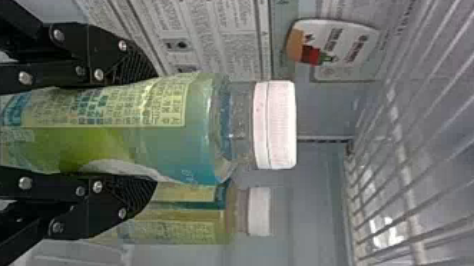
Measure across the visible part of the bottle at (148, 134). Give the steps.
Actual size: about 4.4 cm
Edges: (148, 80), (148, 176)
Size in the image = 176 - 80 = 96 px
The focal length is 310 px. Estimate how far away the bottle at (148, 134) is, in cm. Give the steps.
Depth = focal length * actual size / size in the image = 310 * 4.4 / 96 = 14.2 cm
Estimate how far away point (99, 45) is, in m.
0.14
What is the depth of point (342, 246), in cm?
38.6
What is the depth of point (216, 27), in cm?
24.4
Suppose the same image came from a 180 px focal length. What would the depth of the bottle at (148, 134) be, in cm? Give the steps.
Depth = focal length * actual size / size in the image = 180 * 4.4 / 96 = 8.3 cm
